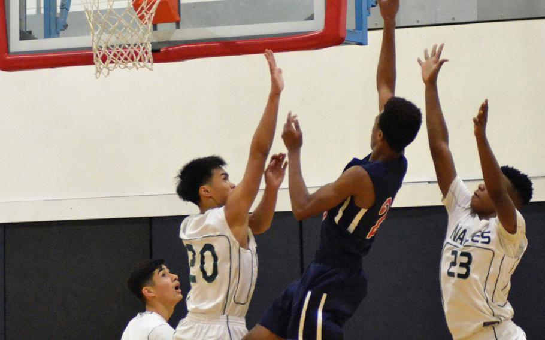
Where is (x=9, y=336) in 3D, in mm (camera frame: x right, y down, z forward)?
(-2355, 1490, 13047)

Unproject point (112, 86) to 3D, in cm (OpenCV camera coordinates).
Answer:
(-145, -76, 1324)

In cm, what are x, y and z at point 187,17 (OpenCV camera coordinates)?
(-53, -95, 902)

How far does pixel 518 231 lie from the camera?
7.81 meters

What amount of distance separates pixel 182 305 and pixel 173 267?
1.10ft

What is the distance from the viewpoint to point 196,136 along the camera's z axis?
12.9m

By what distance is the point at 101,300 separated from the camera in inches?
504

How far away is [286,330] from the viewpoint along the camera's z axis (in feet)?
23.9

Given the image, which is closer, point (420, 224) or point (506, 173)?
point (506, 173)

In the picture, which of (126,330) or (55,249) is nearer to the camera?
(126,330)

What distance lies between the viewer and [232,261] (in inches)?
298

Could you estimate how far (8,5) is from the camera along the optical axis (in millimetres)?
9273

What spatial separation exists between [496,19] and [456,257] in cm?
455

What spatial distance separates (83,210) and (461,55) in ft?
11.8

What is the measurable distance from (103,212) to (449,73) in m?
3.27

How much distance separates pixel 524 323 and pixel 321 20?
13.5 ft

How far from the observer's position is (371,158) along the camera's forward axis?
25.2 feet

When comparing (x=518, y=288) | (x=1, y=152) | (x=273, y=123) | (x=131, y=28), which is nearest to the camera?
(x=273, y=123)

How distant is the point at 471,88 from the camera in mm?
12109

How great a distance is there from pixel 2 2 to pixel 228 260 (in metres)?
2.72

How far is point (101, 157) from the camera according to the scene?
43.2 feet

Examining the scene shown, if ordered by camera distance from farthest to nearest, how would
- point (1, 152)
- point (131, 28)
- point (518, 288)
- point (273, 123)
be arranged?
point (1, 152) > point (518, 288) > point (131, 28) > point (273, 123)
